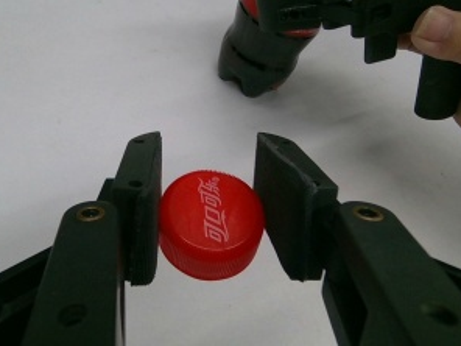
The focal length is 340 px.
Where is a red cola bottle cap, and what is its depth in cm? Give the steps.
Position in the image: (211, 226)
Opposite edges: (211, 170), (211, 279)
Span in pixels = 279 − 170 = 109 px
Real span ≈ 3.1 cm
Depth = focal length × real span / span in pixels = 340 × 3.1 / 109 = 9.7 cm
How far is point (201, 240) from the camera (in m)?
0.089
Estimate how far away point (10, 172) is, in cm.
19.7
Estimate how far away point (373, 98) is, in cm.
31.7
